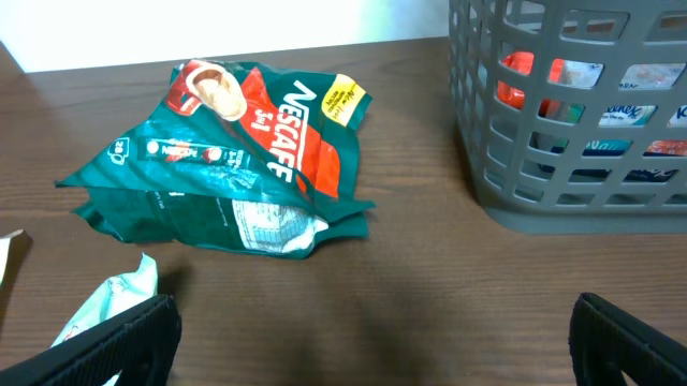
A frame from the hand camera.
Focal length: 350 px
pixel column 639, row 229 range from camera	26.8 cm
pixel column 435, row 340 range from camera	22.6 cm
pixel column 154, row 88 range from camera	52.2 cm
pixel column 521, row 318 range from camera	23.2 cm
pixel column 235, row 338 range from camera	23.7 cm
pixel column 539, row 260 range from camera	26.3 cm
